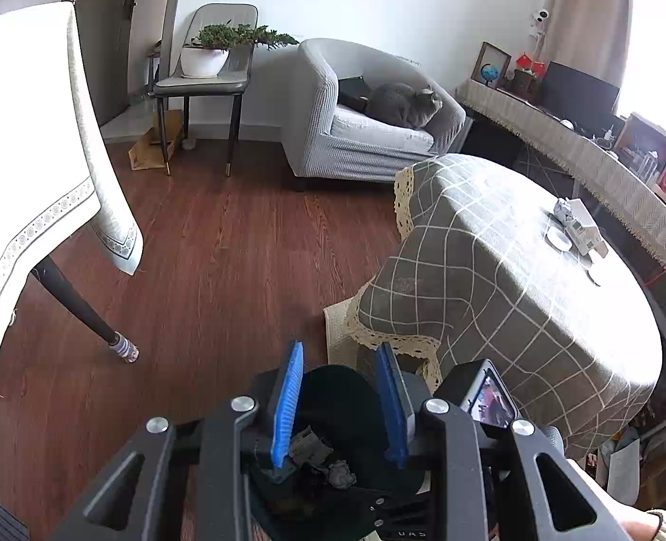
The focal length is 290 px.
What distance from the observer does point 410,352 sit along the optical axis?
36.9 cm

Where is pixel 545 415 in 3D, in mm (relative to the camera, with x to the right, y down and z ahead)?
(207, 141, 204)

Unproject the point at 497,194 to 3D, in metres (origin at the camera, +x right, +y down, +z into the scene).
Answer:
(0.231, -0.108, 0.357)

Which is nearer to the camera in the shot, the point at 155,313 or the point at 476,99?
the point at 155,313

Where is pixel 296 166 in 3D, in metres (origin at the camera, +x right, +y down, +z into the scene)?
(-0.148, -0.414, 1.113)

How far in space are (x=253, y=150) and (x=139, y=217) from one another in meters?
0.742

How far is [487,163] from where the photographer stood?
0.467m

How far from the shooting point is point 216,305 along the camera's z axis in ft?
2.431

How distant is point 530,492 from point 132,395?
2.375ft

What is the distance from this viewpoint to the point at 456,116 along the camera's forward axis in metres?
1.038

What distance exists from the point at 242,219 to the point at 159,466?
1.032 meters

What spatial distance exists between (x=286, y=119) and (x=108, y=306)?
999 mm

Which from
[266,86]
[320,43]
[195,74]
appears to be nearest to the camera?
[195,74]

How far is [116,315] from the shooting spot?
63.0 cm

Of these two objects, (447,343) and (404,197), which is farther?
(404,197)

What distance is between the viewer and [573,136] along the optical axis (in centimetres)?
80.8

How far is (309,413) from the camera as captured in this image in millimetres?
502

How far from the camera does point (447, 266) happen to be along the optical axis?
0.921 feet

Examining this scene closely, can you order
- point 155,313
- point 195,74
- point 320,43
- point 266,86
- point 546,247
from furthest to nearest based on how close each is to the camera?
point 266,86 → point 320,43 → point 195,74 → point 155,313 → point 546,247

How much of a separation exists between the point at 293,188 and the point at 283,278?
53.0 centimetres

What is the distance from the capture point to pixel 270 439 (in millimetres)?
64

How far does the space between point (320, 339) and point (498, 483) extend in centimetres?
70.1

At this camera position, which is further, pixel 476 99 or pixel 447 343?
pixel 476 99
